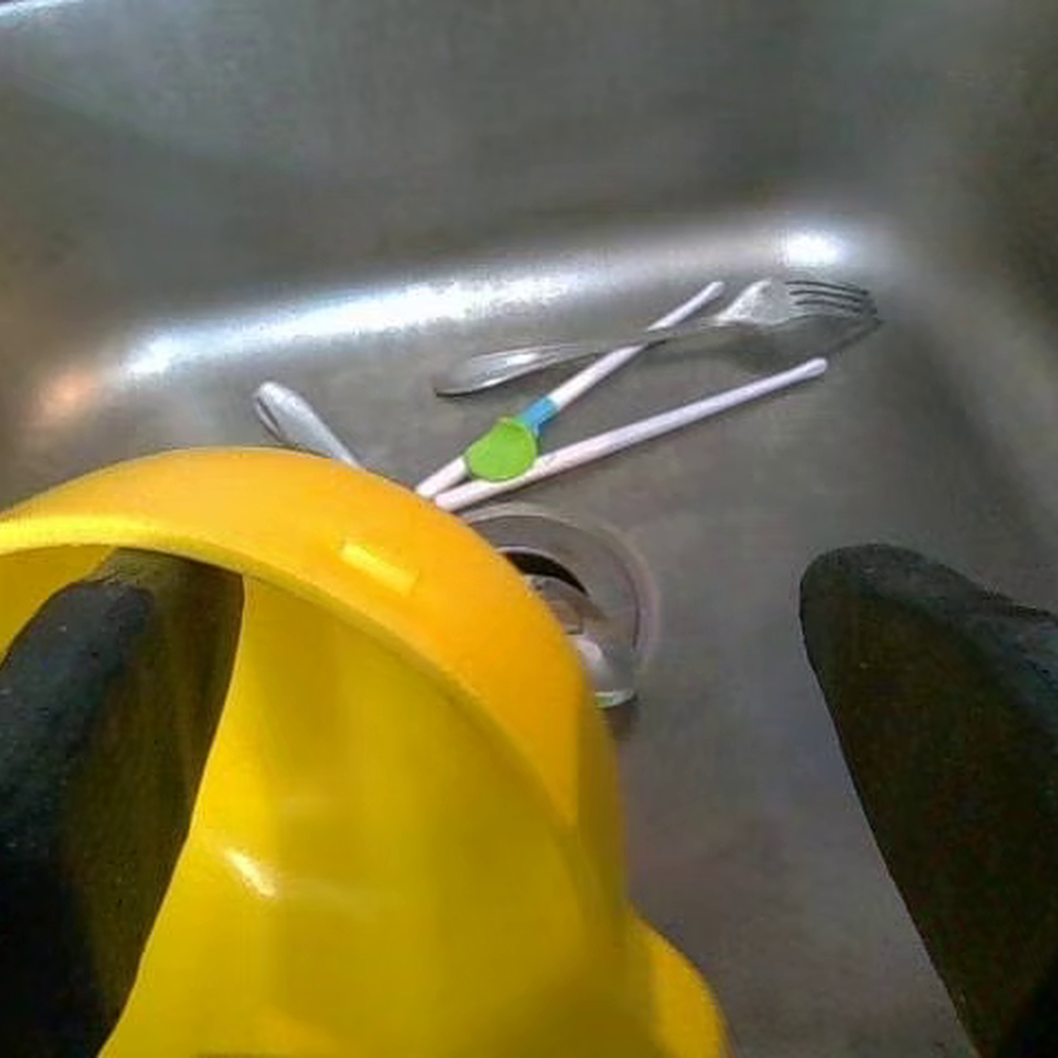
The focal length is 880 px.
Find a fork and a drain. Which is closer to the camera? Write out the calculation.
Fork: pixel (772, 303), depth ≈ 34.8 cm
Drain: pixel (556, 545), depth ≈ 30.7 cm
Comparison: 30.7 < 34.8
Closer: drain
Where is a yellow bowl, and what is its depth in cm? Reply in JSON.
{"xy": [400, 880], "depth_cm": 14.3}
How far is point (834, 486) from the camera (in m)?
0.311
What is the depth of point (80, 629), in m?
0.072
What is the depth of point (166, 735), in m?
0.077
